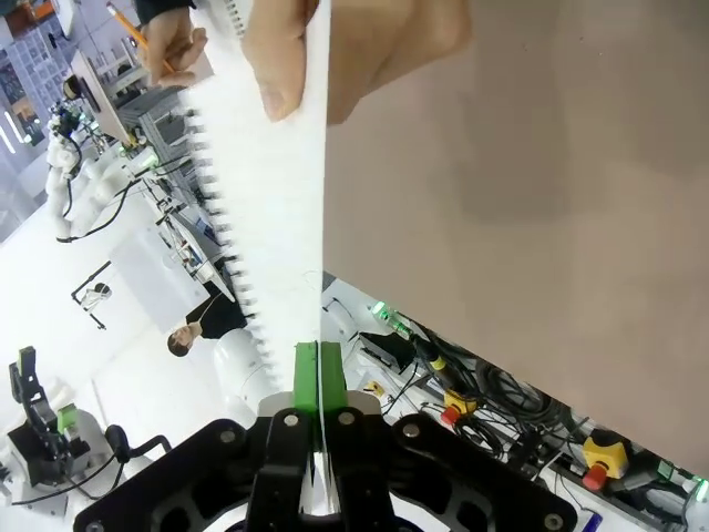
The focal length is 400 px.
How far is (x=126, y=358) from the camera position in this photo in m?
2.371

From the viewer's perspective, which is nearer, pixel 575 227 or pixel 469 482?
pixel 469 482

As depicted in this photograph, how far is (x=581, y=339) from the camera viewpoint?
31.7cm

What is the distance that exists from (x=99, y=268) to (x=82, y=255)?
0.445ft

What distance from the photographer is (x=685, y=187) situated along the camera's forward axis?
16.6 centimetres

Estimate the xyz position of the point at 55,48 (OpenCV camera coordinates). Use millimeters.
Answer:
(-3636, -2771, 3323)

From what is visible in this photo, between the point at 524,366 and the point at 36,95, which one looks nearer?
the point at 524,366

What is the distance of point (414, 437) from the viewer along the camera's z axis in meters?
0.097

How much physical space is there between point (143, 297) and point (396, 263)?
2.063 meters

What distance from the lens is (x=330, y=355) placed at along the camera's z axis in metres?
0.136

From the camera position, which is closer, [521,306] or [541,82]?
[541,82]

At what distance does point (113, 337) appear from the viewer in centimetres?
222.3

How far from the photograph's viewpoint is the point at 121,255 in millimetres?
2065

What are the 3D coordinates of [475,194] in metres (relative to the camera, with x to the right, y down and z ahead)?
(0.097, -0.066, 0.310)

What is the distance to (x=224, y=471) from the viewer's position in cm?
8.7

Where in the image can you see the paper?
(283, 211)

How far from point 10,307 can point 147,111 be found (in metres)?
1.541

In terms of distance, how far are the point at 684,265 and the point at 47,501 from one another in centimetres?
64.1
